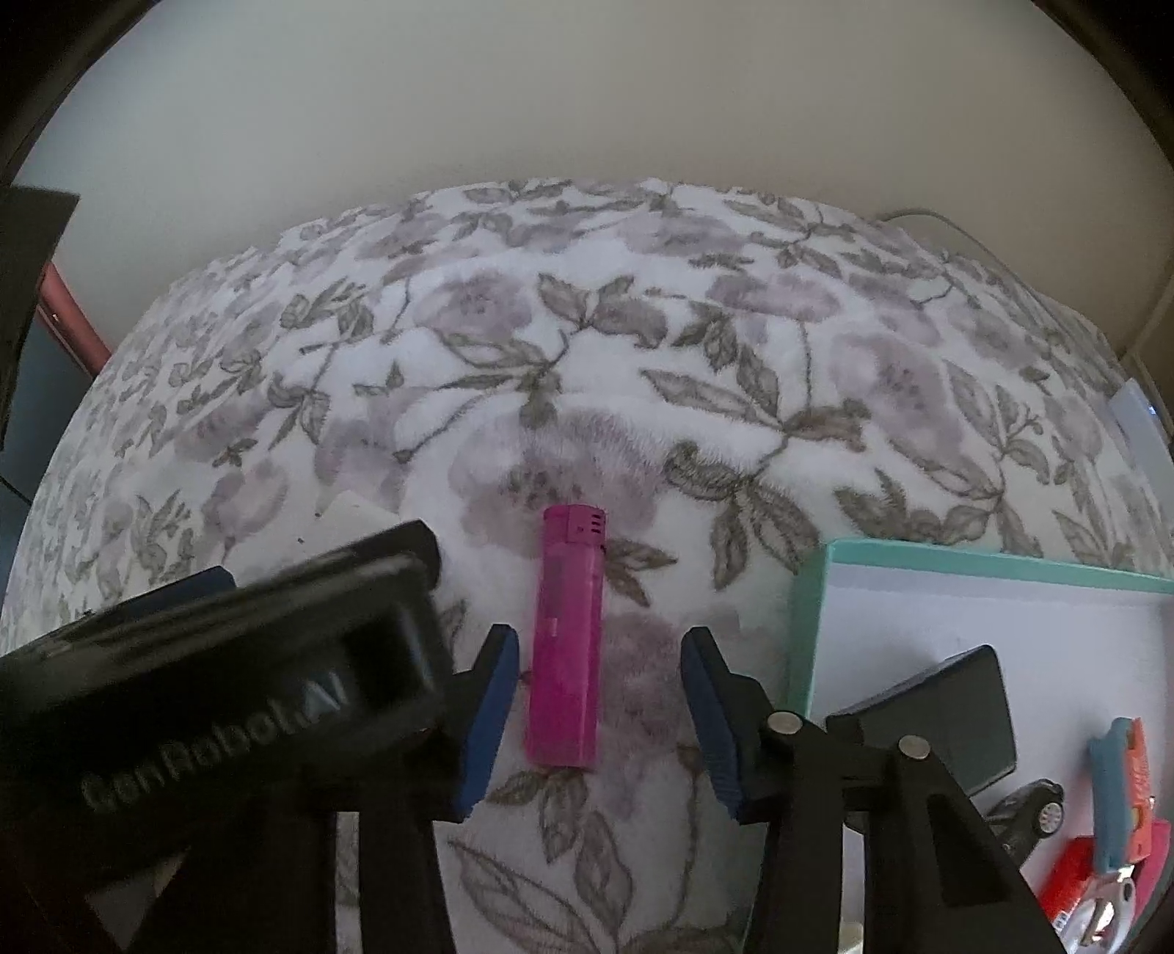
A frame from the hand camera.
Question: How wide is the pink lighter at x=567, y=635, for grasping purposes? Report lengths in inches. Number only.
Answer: 0.8

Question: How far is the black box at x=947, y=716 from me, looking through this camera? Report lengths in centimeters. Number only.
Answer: 8.4

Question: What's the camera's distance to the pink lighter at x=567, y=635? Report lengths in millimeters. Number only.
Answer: 128

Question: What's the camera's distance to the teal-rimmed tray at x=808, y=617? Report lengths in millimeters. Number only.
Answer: 110

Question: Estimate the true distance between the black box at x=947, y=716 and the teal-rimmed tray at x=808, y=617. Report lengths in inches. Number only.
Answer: 2.0

